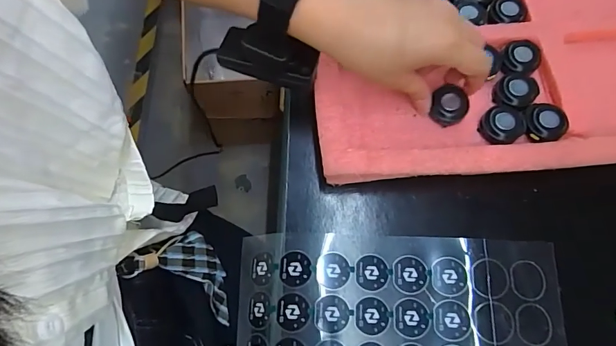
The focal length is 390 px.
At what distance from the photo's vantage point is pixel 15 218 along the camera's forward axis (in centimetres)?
18.8

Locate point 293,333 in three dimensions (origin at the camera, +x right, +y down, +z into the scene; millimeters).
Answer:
(-10, 110, 269)

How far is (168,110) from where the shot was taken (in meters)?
1.12

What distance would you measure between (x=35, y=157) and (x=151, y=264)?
144mm

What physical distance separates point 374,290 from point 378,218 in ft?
0.17

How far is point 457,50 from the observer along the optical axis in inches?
9.45

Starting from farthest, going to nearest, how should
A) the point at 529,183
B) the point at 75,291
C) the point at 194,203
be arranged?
the point at 194,203 > the point at 529,183 > the point at 75,291

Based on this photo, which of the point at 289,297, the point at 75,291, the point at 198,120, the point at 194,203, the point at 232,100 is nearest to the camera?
the point at 75,291

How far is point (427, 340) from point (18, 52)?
11.59 inches

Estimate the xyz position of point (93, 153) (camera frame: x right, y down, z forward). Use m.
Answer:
(-0.148, -0.014, 0.272)

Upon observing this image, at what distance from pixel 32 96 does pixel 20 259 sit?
9.0 centimetres

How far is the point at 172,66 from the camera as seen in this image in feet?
3.80

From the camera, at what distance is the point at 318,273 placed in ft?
0.92

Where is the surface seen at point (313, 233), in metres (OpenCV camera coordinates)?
(0.004, 0.044, 0.289)

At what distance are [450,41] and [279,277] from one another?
19.3 centimetres

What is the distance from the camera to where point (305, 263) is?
28.2 centimetres

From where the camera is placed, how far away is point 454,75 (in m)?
0.31

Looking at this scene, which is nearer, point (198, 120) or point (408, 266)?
point (408, 266)

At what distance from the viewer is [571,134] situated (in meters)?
0.29

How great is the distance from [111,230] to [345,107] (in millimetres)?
188

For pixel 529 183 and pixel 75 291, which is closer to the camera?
pixel 75 291

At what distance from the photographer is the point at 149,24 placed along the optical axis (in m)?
1.25
